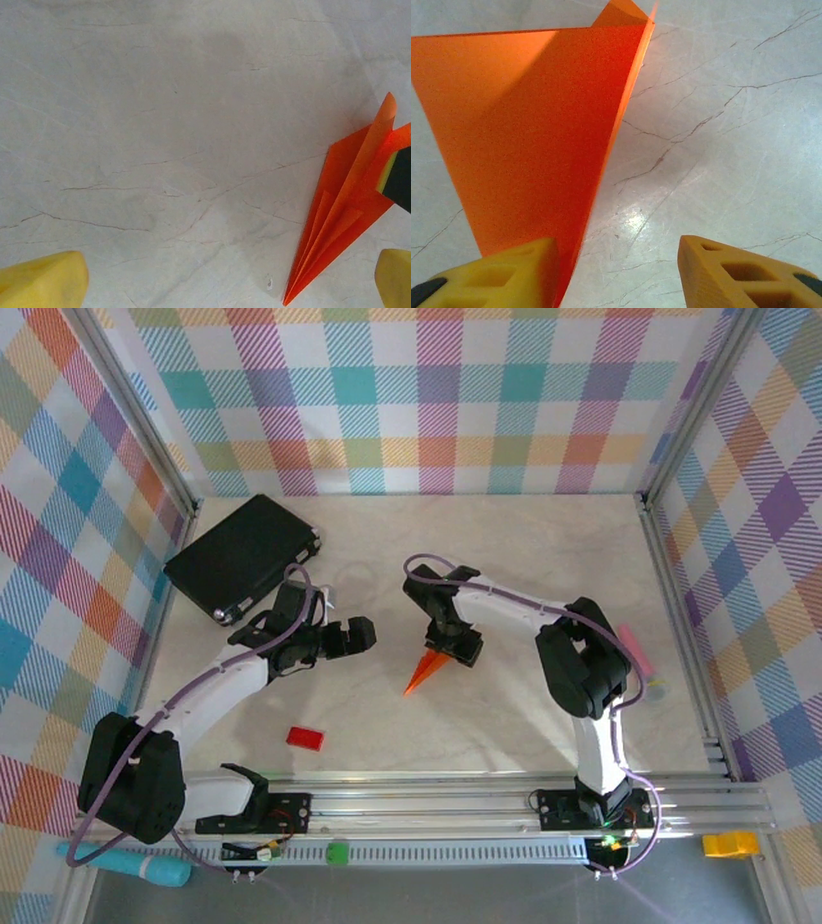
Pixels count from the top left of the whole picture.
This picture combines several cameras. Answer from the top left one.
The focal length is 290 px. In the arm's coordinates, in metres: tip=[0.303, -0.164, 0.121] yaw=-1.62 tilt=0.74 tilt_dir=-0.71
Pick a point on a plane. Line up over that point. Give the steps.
Plane: pixel (342, 215)
Going straight down, the gripper lands at: (150, 229)
Offset right in the picture ≈ 0.169 m
Offset up in the picture ≈ 0.000 m
Picture right, in the arm's axes = (cos(yaw), sin(yaw)) = (cos(-1.62), sin(-1.62)) = (-0.049, -0.999)
Picture up, in the arm's axes = (-sin(yaw), cos(yaw)) = (0.999, -0.049)
Move = offset right * picture right + offset up * picture up = 0.169 * (-0.049, -0.999) + 0.000 * (0.999, -0.049) = (-0.008, -0.169) m
Target = tip + move = (0.303, -0.164) + (-0.008, -0.169) = (0.295, -0.333) m
Distance to move = sqrt((-0.008)^2 + (-0.169)^2) = 0.169 m
Already lined up (within 0.02 m)? 0.169 >= 0.02, so no
